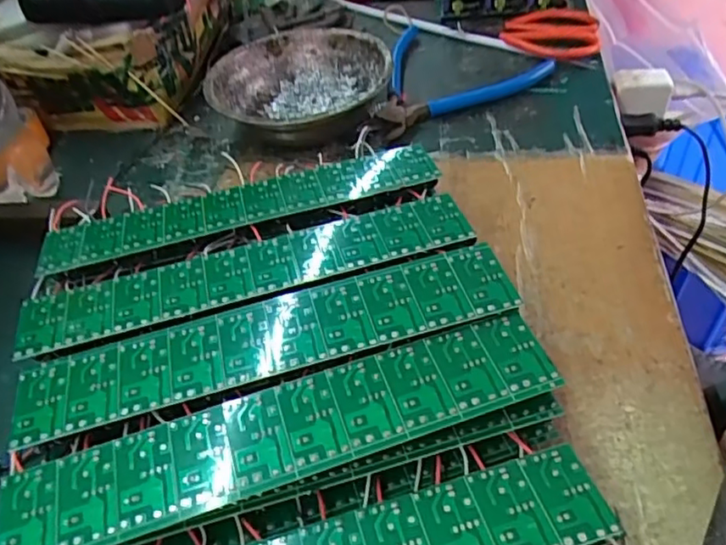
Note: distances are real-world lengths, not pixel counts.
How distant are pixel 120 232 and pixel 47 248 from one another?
0.118 feet

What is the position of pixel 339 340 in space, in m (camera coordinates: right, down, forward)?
(-0.009, 0.027, 0.242)

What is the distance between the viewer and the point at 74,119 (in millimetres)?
465

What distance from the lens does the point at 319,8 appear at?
0.552m

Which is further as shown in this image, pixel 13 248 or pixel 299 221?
pixel 13 248

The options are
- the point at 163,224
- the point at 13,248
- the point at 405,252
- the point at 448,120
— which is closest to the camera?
the point at 405,252

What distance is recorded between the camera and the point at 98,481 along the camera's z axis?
21.5 cm

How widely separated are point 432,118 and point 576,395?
23.6 centimetres

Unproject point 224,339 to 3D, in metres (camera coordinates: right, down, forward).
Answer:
(-0.057, 0.027, 0.249)

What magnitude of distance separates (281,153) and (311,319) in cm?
20.2

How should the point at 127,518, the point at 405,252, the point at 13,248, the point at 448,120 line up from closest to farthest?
the point at 127,518 → the point at 405,252 → the point at 13,248 → the point at 448,120

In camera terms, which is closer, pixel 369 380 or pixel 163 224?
pixel 369 380

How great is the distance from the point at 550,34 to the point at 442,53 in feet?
0.284

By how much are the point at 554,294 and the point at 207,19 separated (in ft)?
1.167

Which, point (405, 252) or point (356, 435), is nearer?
point (356, 435)

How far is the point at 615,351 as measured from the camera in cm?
28.2

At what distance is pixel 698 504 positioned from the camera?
0.758ft

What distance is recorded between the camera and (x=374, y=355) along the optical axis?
9.44 inches

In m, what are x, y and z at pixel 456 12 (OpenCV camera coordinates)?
(0.082, -0.228, 0.535)

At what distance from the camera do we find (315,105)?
1.441 feet

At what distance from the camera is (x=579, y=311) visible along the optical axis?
30.2 cm

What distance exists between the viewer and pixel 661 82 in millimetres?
527

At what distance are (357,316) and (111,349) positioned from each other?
4.03 inches
